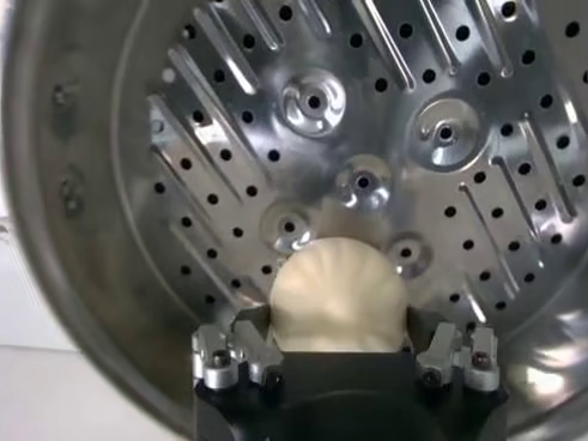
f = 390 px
whats closer to the camera the spot at column 528, row 31 or the spot at column 132, row 120
Answer: spot at column 528, row 31
What's the z-distance of the perforated tray at column 327, row 132 from the camera, in inches? Leave out the unit.
Answer: 8.3
Could you estimate how far the spot at column 482, row 24 is from the camera, in inches? Leave out the unit.
Answer: 7.2
how far away is the spot at column 117, row 143 from the camera in this shot
(Unit: inches) Leave out the unit.
Answer: 8.7
Estimate the camera's range to the spot at column 72, row 204. (Unit: inches) Leave out the unit.
Answer: 7.7
From the camera, how far is the spot at column 562, row 89, in inches? Leave out the unit.
Answer: 7.4
How far back from the lens is the spot at column 555, row 373, in inches? Leave out the unit.
Answer: 7.7
Kindly provide the distance between the spot at column 132, row 120 and the spot at column 482, row 24. (Unit: inches) Leave out the unit.
Answer: 7.4
